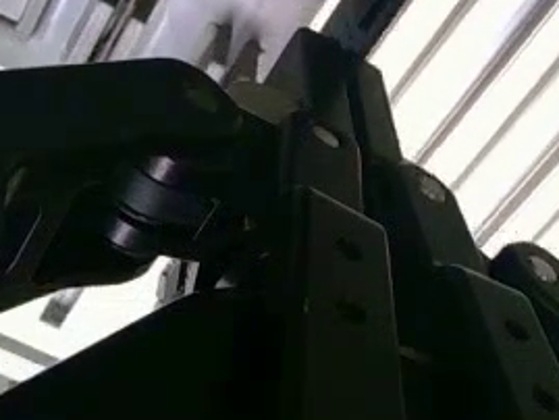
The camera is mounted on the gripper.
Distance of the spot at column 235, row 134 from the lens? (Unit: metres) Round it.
0.11 m
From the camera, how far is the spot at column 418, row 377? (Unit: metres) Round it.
0.09 m
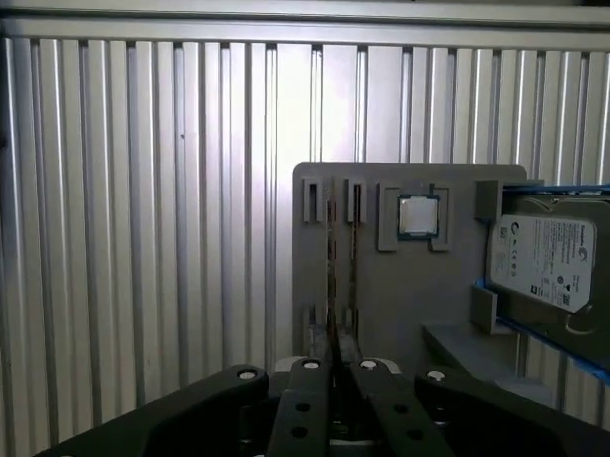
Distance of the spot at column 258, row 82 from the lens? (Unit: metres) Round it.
0.34 m
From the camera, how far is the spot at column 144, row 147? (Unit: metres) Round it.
0.34 m
